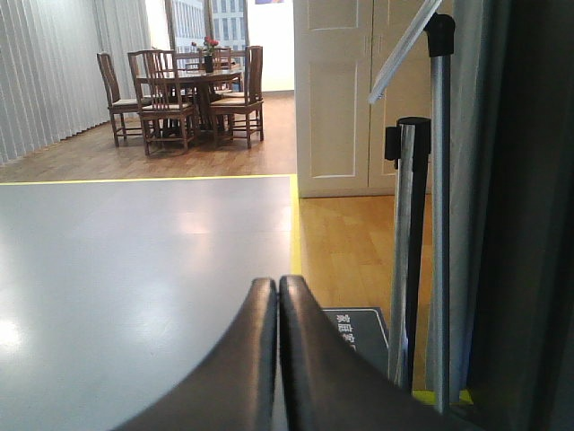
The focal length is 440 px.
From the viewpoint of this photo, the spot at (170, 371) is 1.44 m away.
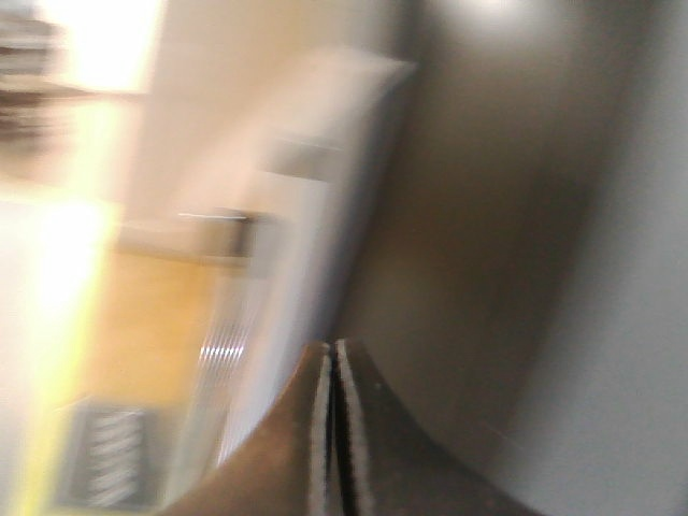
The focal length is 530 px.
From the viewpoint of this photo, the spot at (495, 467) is 0.36 m away.
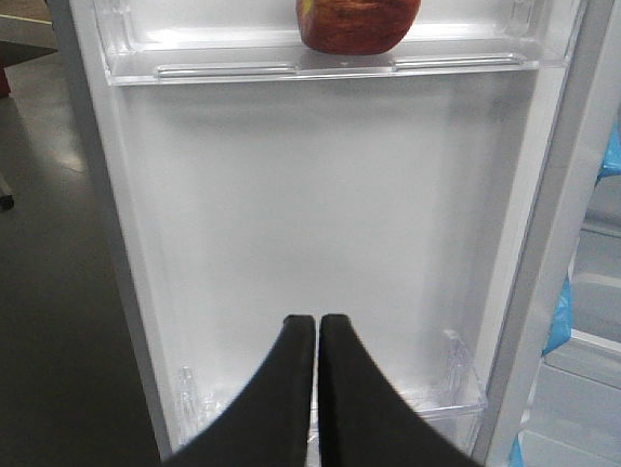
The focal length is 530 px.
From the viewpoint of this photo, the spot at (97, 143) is 0.34 m away.
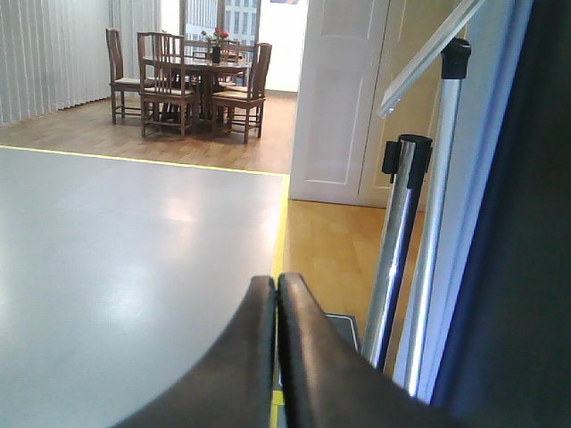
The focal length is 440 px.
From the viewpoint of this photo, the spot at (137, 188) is 3.01 m away.
